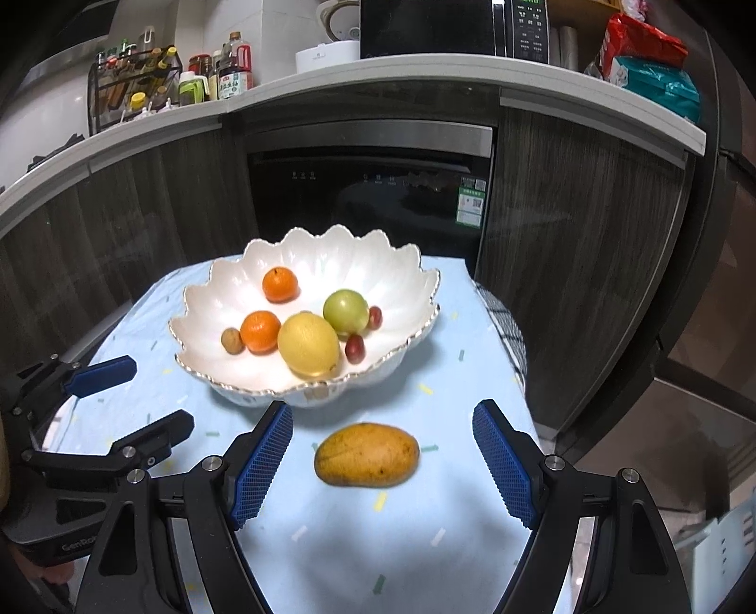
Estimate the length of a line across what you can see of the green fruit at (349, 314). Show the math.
Real size ~ 4.8 cm
Opposite edges: (331, 294), (363, 329)
Size in the image = sqrt((363 - 331)**2 + (329 - 294)**2) = 47 px
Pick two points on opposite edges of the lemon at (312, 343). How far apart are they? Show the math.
Real size ~ 5.2 cm
Opposite edges: (285, 362), (333, 329)
Size in the image = sqrt((333 - 285)**2 + (362 - 329)**2) = 58 px
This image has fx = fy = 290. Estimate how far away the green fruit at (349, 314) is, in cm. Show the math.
Depth = focal length * real size / size in the image = 290 * 4.8 / 47 = 29.6 cm
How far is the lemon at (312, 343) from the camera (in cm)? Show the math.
Depth = focal length * real size / size in the image = 290 * 5.2 / 58 = 26.0 cm
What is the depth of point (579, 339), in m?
0.468
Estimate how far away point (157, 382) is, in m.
0.260
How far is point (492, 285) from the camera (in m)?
0.509
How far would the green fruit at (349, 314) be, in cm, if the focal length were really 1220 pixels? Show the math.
Depth = focal length * real size / size in the image = 1220 * 4.8 / 47 = 124.6 cm
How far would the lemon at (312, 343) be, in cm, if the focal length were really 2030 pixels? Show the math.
Depth = focal length * real size / size in the image = 2030 * 5.2 / 58 = 182.0 cm
